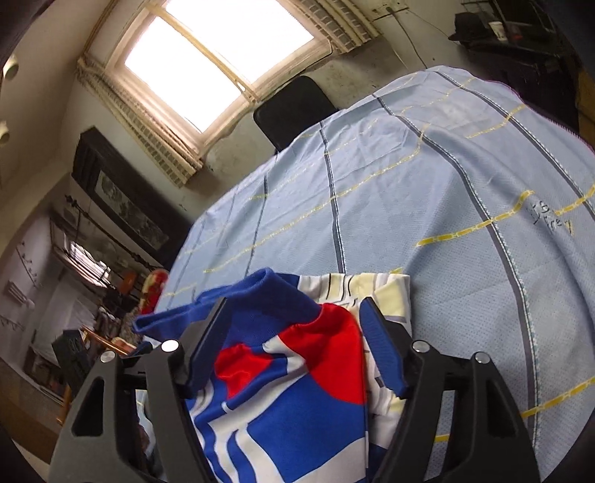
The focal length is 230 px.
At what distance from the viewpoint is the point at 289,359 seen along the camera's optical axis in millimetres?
160

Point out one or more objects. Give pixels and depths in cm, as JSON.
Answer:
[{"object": "light-blue checked bench", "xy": [427, 178], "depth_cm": 21.7}]

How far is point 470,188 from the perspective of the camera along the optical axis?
0.552ft

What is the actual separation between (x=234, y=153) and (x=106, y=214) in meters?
1.455

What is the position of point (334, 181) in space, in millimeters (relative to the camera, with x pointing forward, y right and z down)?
(348, 62, -99)

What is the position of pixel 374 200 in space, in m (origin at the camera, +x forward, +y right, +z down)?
(0.260, 0.095, -0.053)

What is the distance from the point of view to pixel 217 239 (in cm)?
55.4

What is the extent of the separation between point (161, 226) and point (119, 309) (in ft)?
8.148

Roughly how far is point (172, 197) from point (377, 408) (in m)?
1.941

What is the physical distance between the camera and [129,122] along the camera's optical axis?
1.059 meters

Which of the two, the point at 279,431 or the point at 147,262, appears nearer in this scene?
the point at 279,431

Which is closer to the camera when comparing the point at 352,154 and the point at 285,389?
the point at 285,389

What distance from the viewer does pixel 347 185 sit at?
0.318m

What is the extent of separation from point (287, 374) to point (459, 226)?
0.187 meters

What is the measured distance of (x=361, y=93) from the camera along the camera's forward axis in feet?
3.425

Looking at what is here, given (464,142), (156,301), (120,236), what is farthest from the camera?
(120,236)

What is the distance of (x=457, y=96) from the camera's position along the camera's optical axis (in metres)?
0.244

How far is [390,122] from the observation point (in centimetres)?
32.3
